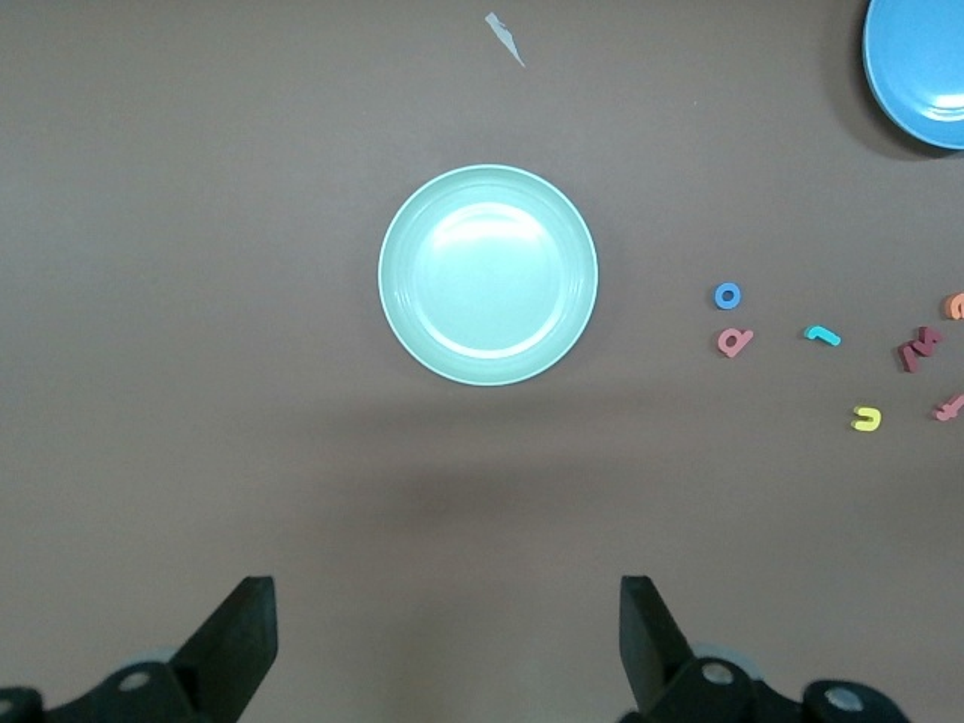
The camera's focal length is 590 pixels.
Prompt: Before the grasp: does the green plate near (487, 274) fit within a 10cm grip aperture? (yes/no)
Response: No

